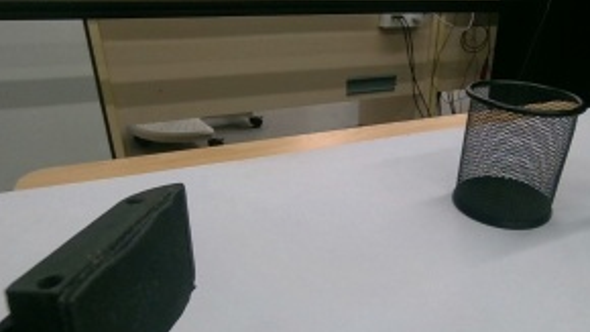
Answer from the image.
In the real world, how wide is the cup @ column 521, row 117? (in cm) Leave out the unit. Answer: 7.6
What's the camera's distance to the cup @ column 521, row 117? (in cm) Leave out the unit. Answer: 30.9
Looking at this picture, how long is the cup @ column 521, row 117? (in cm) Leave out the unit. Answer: 12.3
